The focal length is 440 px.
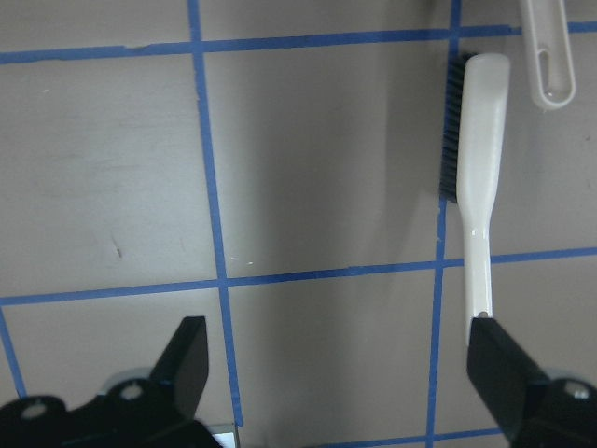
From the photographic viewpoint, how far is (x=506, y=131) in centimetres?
44.6

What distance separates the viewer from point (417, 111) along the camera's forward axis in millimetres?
433

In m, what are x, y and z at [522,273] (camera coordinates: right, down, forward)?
(0.249, 0.059, 0.501)

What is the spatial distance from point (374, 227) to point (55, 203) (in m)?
0.325

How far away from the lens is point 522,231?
0.484 meters

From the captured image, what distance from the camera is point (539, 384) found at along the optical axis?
0.356 feet

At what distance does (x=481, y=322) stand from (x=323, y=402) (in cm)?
44.0

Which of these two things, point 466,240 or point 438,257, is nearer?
point 466,240

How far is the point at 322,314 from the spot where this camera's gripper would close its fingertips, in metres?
0.343

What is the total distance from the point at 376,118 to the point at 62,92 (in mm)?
296

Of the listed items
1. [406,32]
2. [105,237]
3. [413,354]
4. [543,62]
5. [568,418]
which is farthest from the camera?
[413,354]

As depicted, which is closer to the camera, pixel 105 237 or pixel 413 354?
pixel 105 237

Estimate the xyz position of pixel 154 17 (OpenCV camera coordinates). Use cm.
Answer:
(-13.5, -18.3, 38.8)

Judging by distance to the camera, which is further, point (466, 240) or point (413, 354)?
point (413, 354)

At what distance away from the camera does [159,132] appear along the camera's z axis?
41.9cm

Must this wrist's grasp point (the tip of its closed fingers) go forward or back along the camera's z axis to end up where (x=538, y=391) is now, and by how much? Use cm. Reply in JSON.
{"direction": "back", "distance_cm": 5.2}

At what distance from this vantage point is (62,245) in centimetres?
44.6

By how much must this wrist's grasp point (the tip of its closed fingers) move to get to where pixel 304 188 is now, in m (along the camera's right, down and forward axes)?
(-0.013, -0.074, 0.289)

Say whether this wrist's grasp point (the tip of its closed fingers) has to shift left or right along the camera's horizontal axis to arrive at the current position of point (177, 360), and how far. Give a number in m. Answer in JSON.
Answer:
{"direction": "left", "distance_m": 0.045}

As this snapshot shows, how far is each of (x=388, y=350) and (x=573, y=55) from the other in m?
0.368

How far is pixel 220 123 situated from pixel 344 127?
121mm

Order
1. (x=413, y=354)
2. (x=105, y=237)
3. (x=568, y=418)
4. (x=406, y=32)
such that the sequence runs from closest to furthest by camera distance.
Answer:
(x=568, y=418)
(x=406, y=32)
(x=105, y=237)
(x=413, y=354)

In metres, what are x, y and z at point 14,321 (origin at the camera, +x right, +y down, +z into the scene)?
(-0.313, 0.107, 0.467)

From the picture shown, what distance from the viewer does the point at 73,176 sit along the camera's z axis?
0.426 metres

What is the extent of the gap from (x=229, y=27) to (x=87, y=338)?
0.360m

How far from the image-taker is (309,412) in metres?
0.536

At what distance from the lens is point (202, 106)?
16.36 inches
